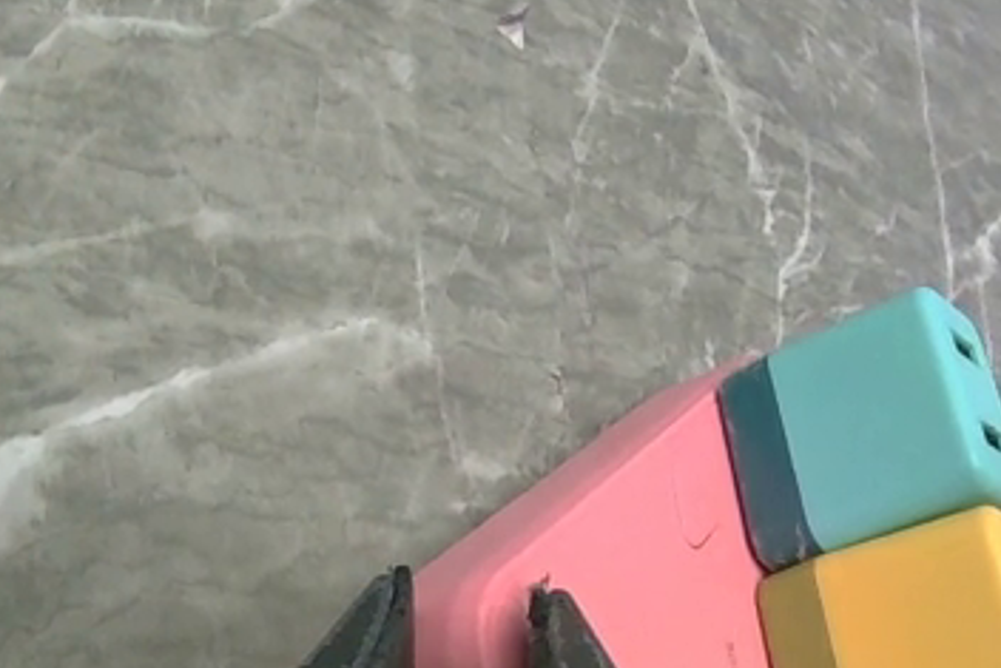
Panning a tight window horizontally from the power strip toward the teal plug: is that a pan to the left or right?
right
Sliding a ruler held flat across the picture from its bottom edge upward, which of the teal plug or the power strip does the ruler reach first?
the power strip
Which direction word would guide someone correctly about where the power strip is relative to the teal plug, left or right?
left
